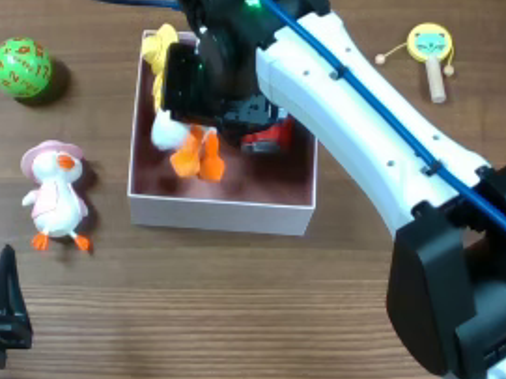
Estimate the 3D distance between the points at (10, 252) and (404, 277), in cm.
36.0
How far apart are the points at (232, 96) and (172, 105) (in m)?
0.06
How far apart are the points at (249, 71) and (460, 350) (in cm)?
24.9
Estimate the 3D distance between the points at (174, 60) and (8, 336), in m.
0.29
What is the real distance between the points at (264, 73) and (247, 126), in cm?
20.3
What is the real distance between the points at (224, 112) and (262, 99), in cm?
4.1
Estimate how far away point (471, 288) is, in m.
0.51
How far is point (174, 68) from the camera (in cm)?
78.1
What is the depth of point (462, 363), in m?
0.54
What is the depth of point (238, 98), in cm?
74.2
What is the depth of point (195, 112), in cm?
77.8
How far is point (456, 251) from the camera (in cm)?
49.2
